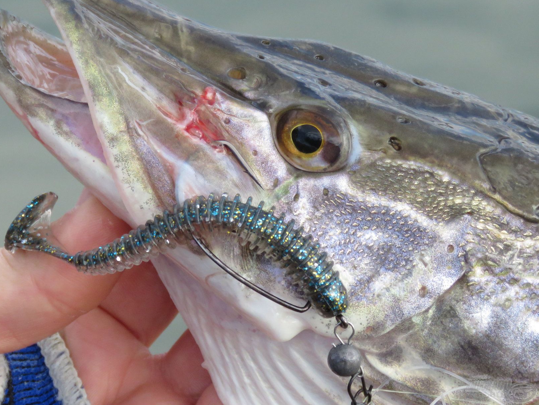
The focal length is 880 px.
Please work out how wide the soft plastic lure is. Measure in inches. 0.6
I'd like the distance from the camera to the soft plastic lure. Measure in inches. 8.8
